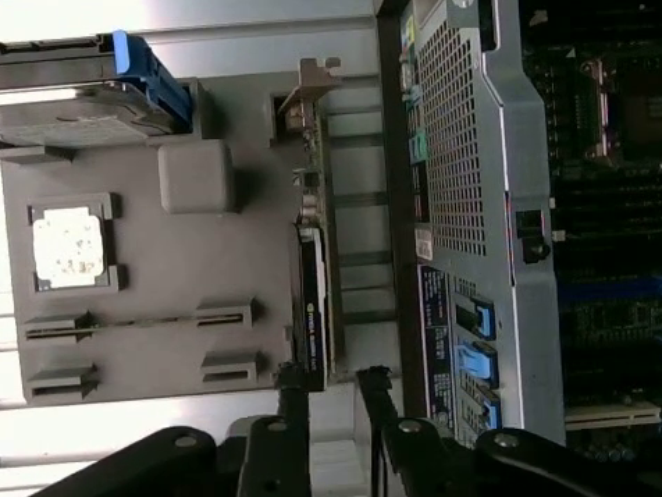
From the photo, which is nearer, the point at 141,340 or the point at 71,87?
the point at 71,87

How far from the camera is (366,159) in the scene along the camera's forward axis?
36.8 centimetres

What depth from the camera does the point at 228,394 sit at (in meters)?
0.368

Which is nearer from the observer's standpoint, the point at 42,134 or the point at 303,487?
the point at 303,487

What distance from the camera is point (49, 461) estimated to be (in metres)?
0.368

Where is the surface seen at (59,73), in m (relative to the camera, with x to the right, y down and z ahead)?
(-0.106, -0.068, 0.204)

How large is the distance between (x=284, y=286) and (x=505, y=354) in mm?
179

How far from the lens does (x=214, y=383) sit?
0.346 metres

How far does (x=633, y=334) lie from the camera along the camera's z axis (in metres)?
0.371

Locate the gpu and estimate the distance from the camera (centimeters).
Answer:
(316, 287), 29.0 centimeters

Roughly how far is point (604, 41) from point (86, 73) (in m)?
0.316

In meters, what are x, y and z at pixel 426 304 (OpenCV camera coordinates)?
(0.061, 0.036, 0.362)

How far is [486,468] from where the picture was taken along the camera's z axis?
0.335 ft

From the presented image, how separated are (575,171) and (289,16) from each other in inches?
8.37

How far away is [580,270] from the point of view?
364 millimetres

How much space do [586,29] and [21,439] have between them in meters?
0.463

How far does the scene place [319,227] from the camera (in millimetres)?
294

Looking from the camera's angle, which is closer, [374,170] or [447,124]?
[447,124]
